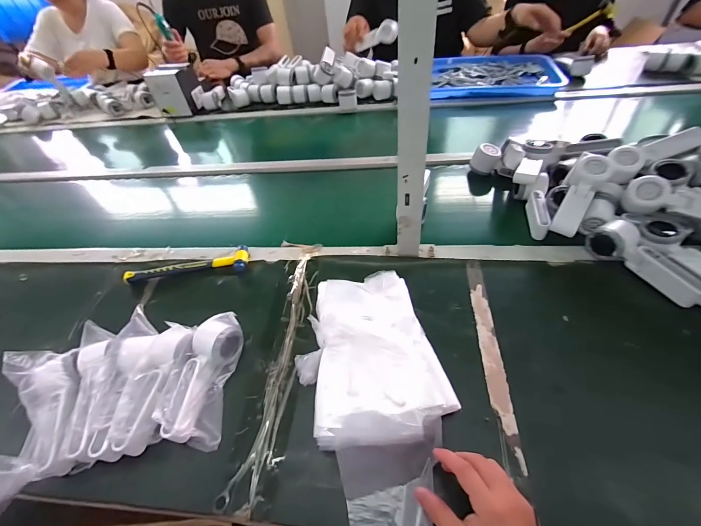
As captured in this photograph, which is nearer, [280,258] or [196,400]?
[196,400]

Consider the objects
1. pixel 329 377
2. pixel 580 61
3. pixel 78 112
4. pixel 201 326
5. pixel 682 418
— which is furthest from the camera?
pixel 78 112

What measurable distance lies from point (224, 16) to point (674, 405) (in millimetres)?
1915

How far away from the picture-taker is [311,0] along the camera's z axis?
7.018 feet

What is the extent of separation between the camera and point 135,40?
54.68 inches

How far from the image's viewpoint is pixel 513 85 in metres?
1.03

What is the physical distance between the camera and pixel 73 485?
0.41 meters

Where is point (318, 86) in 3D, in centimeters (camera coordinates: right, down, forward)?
(-11.0, -61.2, 110.3)

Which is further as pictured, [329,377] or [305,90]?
[305,90]

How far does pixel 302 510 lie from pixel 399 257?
0.41m

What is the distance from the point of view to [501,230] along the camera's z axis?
0.78m

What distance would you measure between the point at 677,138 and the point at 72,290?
1.19 metres

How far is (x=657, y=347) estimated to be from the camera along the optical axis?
24.12 inches

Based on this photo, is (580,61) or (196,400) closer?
(196,400)

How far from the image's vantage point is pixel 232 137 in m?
1.86

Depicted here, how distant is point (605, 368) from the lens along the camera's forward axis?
747 mm

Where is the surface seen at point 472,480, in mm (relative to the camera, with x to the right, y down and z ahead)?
(126, 225, 329)

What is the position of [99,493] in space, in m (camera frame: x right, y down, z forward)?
(-0.320, 0.293, 0.406)

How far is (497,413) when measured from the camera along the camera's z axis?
422 mm

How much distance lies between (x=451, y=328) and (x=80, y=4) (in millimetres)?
1936

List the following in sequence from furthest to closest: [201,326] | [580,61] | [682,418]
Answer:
1. [580,61]
2. [682,418]
3. [201,326]

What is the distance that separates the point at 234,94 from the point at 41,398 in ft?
3.61

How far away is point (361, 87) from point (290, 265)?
78.7cm
